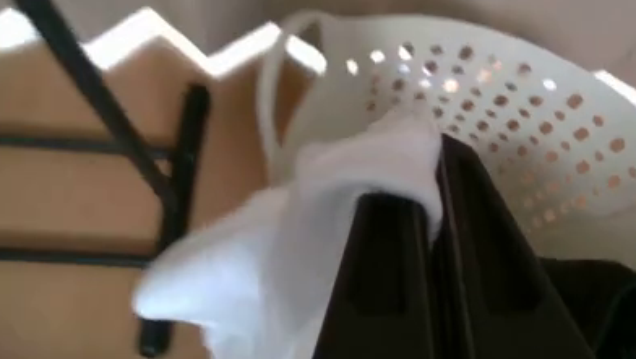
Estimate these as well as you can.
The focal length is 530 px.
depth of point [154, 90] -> ~90.3cm
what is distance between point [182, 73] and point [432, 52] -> ~46.4cm
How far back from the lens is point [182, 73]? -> ~91.5cm
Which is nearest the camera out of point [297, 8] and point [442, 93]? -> Point [442, 93]
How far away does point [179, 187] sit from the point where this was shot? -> ~80.6cm
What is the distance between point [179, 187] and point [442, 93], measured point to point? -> ~40.1cm
